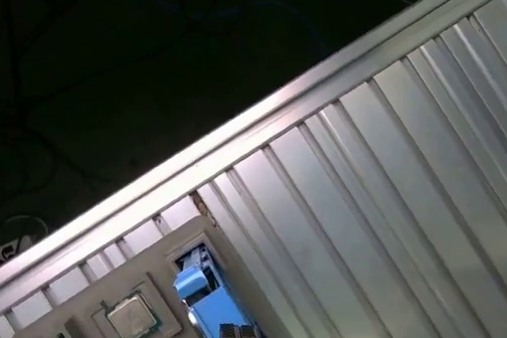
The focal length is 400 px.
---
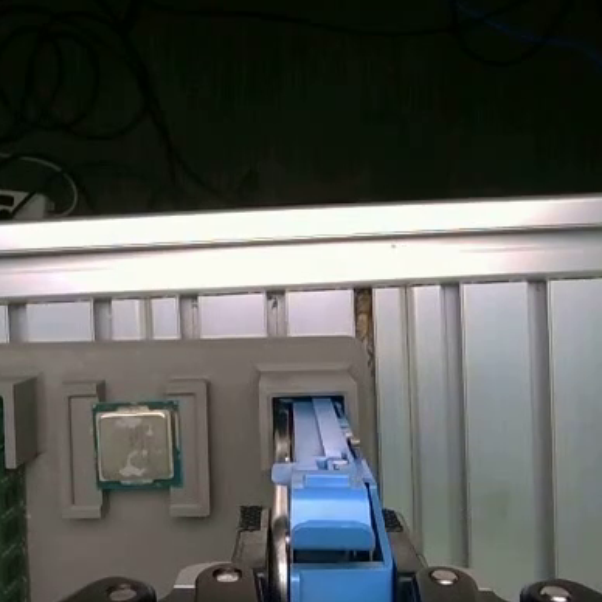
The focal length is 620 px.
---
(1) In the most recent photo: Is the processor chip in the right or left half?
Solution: left
